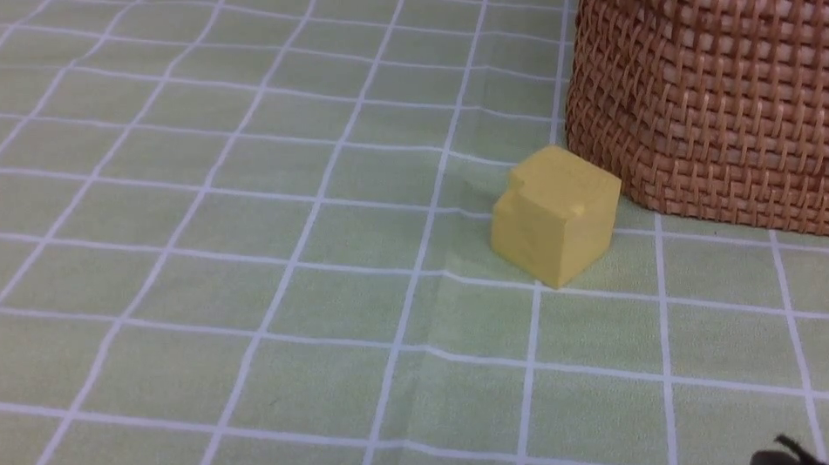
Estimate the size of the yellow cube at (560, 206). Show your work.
True size: about 4.8 cm
Edges: (526, 272), (585, 160)
Apparent size = sqrt((585 - 526)^2 + (272 - 160)^2) = 127 px
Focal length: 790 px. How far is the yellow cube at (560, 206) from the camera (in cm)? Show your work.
Depth = focal length * true size / apparent size = 790 * 4.8 / 127 = 29.9 cm
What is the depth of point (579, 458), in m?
0.250
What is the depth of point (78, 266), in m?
0.295
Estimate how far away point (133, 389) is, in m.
0.257
